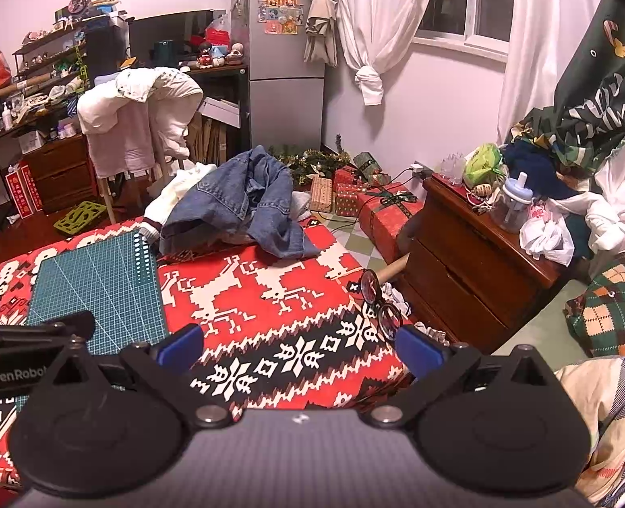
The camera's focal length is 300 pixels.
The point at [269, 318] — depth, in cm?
43.2 centimeters.
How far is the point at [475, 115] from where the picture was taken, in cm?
99.6 centimeters.
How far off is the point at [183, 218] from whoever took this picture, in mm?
445 millimeters.
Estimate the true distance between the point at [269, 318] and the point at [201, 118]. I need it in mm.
1622 millimeters.
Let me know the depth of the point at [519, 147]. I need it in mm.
675 millimeters.
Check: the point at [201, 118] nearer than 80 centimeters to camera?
No.
